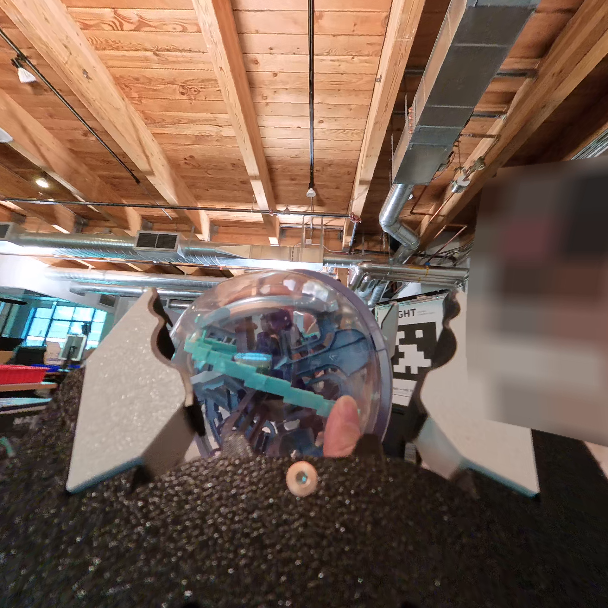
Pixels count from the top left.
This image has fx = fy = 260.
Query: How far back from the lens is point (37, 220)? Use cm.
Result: Point (37, 220) has a depth from the camera of 490.9cm.
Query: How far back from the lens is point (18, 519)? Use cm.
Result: Point (18, 519) has a depth from the camera of 4.8cm.
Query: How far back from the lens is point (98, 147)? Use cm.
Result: Point (98, 147) has a depth from the camera of 316.5cm.
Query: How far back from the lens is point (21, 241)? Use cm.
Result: Point (21, 241) has a depth from the camera of 410.1cm.
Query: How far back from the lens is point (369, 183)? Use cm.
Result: Point (369, 183) has a depth from the camera of 287.5cm.
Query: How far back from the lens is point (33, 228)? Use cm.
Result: Point (33, 228) has a depth from the camera of 488.3cm.
